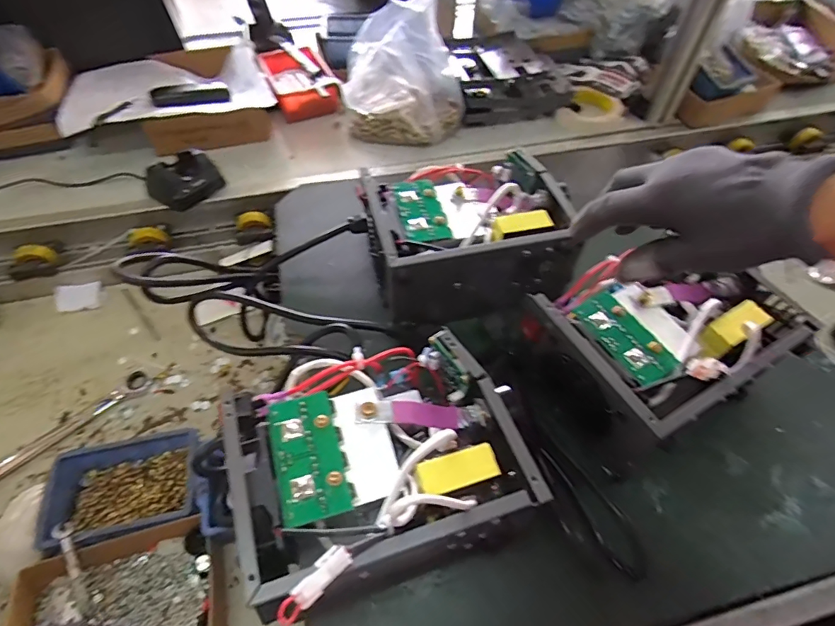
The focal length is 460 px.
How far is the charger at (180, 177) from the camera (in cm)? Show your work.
Endpoints: (150, 197), (215, 164)
Physical span ≈ 10.1 cm
Apparent span = sqrt((215 - 150)^2 + (197 - 164)^2) = 73 px
Depth = focal length * physical span / apparent span = 460 * 10.1 / 73 = 63.6 cm
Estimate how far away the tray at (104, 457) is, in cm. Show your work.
Endpoints: (37, 521), (193, 475)
Physical span ≈ 17.3 cm
Apparent span = sqrt((193 - 37)^2 + (521 - 475)^2) = 163 px
Depth = focal length * physical span / apparent span = 460 * 17.3 / 163 = 48.8 cm
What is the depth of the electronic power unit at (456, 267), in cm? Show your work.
Endpoints: (369, 245), (573, 210)
Physical span ≈ 23.7 cm
Apparent span = sqrt((573 - 369)^2 + (245 - 210)^2) = 207 px
Depth = focal length * physical span / apparent span = 460 * 23.7 / 207 = 52.7 cm
